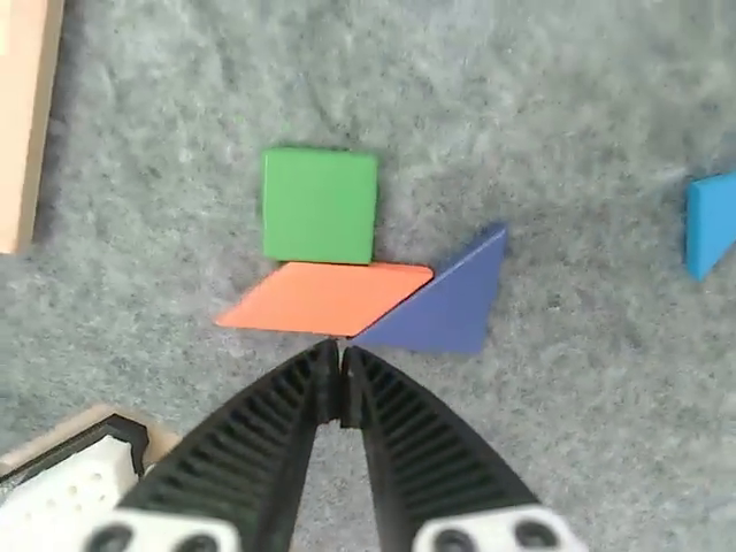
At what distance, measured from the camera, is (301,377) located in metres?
0.114

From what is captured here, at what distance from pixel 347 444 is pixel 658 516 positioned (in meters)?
0.149

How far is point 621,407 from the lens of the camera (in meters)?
0.214

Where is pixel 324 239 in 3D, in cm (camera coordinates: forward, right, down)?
(17.0, -1.3, -1.0)

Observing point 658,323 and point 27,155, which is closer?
point 27,155

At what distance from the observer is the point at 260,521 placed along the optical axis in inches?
3.05

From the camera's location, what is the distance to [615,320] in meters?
0.200

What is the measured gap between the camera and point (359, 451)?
212 millimetres

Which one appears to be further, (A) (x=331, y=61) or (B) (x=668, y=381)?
(B) (x=668, y=381)

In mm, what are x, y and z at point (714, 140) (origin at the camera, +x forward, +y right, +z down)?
(177, 119, -44)

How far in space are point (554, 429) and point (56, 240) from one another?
0.201 meters

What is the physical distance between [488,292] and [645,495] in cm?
13.3

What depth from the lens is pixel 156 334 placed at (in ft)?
0.626

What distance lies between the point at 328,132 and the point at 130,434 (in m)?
0.137

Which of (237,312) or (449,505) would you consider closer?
(449,505)

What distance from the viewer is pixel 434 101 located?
0.168m

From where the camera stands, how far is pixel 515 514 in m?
0.078

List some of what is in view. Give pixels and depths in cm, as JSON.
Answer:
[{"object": "dark blue triangle", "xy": [445, 304], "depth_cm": 18.1}, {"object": "orange parallelogram", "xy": [324, 299], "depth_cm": 17.7}, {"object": "green square", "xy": [320, 207], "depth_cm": 16.6}]
